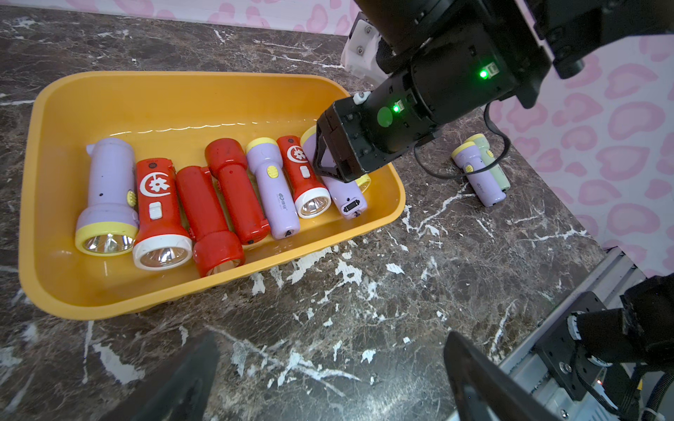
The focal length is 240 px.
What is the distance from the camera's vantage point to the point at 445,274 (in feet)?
1.138

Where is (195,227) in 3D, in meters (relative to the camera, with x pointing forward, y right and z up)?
(0.242, -0.137, -0.017)

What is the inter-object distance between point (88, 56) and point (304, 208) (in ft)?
1.274

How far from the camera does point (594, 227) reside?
543mm

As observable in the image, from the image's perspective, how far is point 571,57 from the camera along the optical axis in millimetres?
124

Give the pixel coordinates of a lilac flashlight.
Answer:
(478, 178)

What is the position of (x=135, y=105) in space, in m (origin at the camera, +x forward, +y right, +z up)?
(0.282, -0.233, 0.116)

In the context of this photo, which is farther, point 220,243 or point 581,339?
point 581,339

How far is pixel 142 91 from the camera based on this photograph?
27.5 centimetres

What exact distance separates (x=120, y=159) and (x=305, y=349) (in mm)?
274

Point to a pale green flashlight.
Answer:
[498,171]

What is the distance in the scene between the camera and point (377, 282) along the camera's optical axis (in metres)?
0.308

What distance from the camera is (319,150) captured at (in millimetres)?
257

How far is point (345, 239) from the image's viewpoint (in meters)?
0.241

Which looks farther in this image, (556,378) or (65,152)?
(556,378)

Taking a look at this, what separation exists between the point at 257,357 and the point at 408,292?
19.7 centimetres

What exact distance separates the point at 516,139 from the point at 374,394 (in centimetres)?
69.6

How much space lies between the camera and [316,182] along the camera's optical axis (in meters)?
0.305
